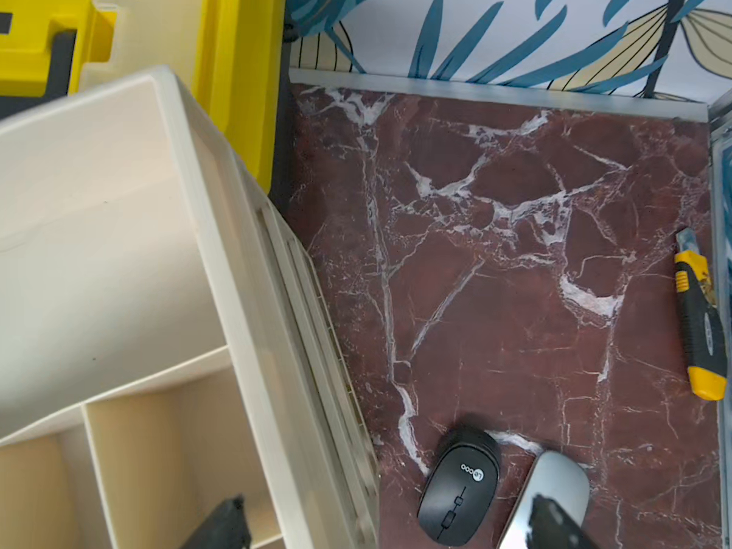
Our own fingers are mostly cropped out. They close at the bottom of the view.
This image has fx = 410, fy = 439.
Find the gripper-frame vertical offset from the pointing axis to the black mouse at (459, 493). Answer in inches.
Down 9.0 inches
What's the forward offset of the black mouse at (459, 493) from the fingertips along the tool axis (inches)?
~7.4 inches
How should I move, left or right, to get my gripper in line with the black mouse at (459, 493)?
Right
